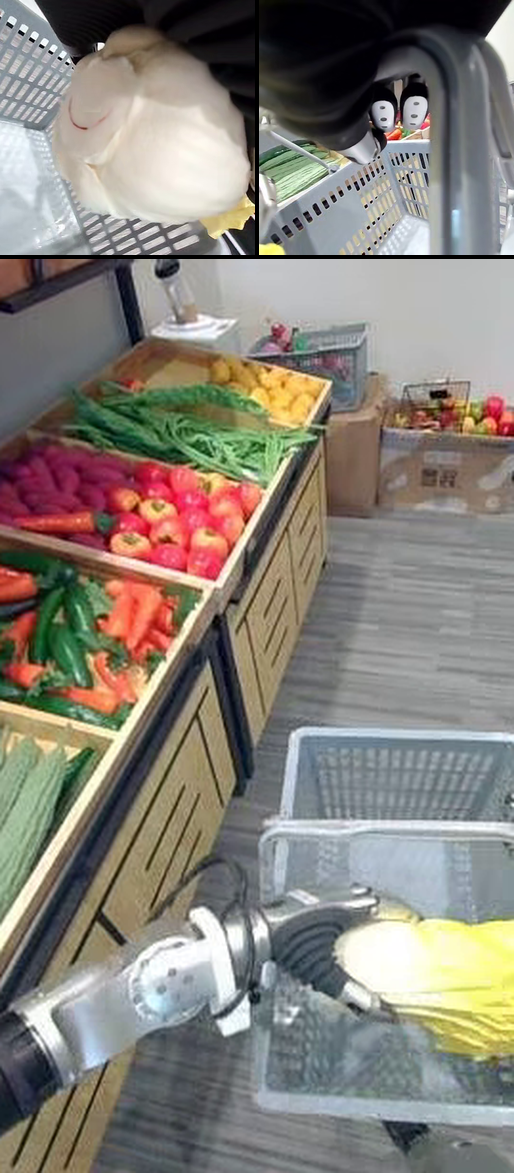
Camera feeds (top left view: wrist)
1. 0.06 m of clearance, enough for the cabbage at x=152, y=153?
no
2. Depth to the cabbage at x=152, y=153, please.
6.6 cm
